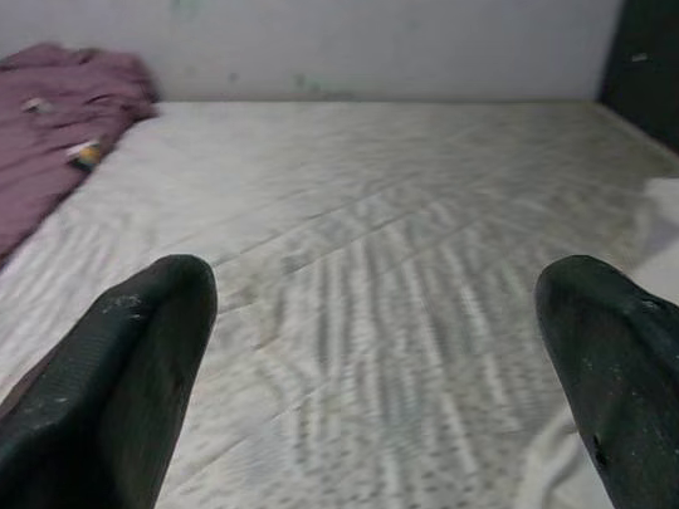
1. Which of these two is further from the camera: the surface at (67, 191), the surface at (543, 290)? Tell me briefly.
The surface at (67, 191).
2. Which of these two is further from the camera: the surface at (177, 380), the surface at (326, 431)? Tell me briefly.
The surface at (326, 431).
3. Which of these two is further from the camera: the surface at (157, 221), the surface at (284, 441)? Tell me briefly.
The surface at (157, 221).
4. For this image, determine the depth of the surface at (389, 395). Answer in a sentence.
It's 21.5 inches away.
